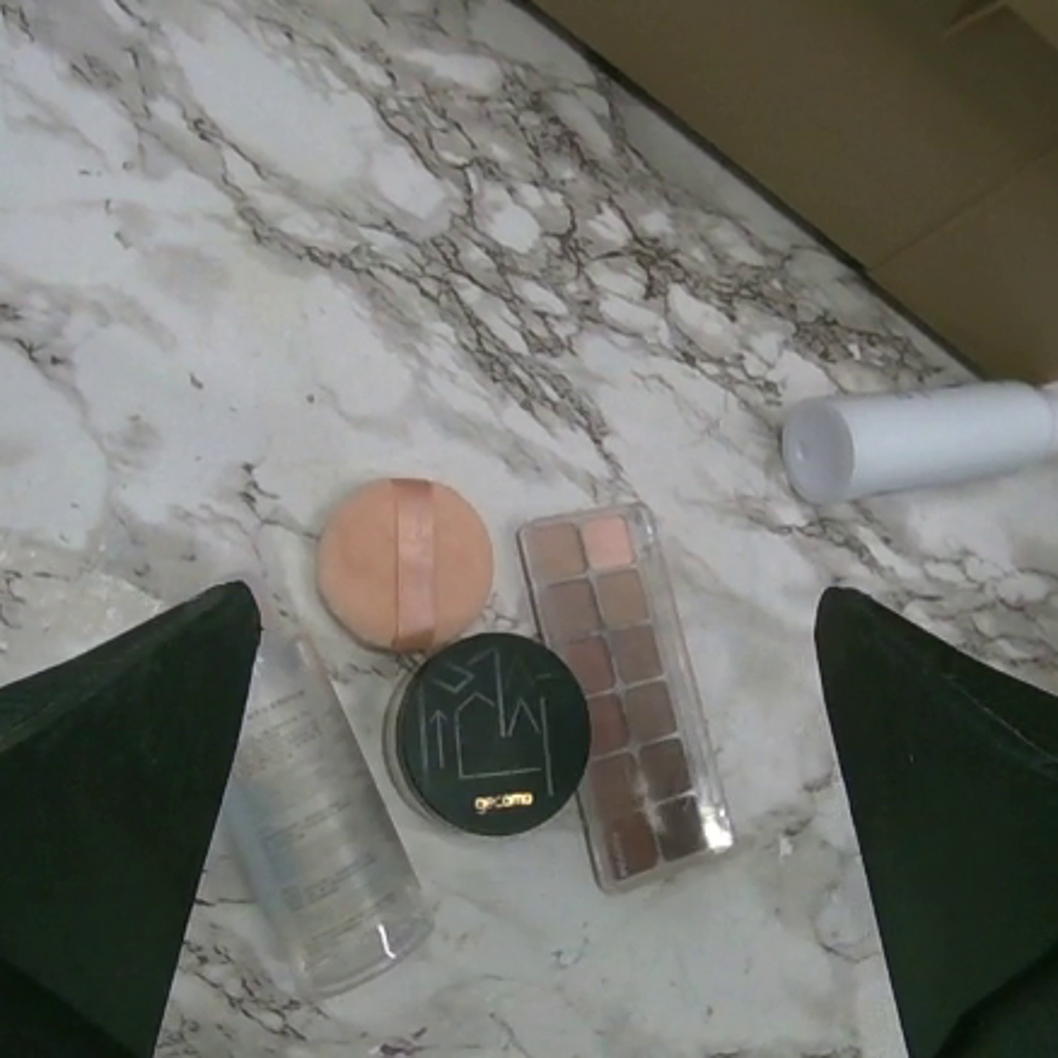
Which side of the tan case near [1056, 114] would you tap to send it toward the middle of the picture, left or right?
[a] right
[b] left
[a] right
Which way should the camera pan to bring the tan case near [1056, 114] to the centre of the view, left or right?
[a] left
[b] right
[b] right
